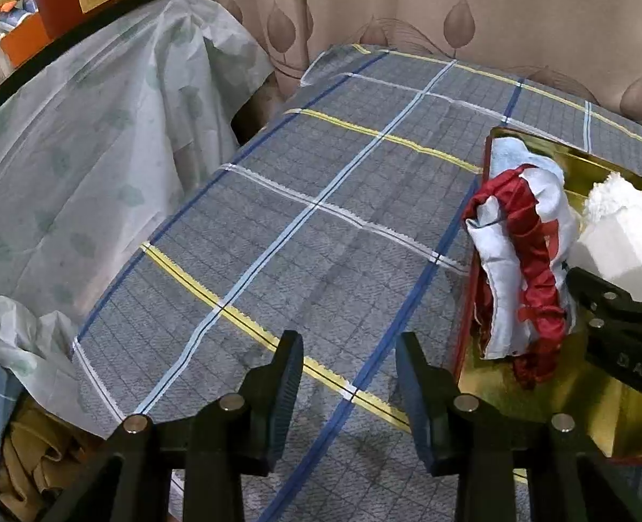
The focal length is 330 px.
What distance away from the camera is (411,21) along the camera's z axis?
0.40 meters

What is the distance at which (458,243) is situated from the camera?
0.22m

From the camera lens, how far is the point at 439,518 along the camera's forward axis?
12.6 centimetres

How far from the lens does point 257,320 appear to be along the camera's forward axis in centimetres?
20.8

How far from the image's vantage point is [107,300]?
23.3 cm

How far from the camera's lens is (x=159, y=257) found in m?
0.25

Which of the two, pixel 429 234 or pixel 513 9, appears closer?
pixel 429 234

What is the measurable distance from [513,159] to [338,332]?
0.585 ft

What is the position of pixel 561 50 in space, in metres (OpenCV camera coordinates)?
(0.321, -0.286, 0.287)

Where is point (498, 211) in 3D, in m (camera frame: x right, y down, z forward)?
(0.090, -0.025, 0.148)

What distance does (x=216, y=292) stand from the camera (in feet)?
0.74

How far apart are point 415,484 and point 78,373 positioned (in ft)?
0.83

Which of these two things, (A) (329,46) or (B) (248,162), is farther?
(A) (329,46)

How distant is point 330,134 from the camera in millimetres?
316

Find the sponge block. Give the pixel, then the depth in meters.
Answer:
[621,250], 0.127 meters

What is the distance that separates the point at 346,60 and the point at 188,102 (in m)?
0.37

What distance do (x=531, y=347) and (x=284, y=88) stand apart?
1.782 ft
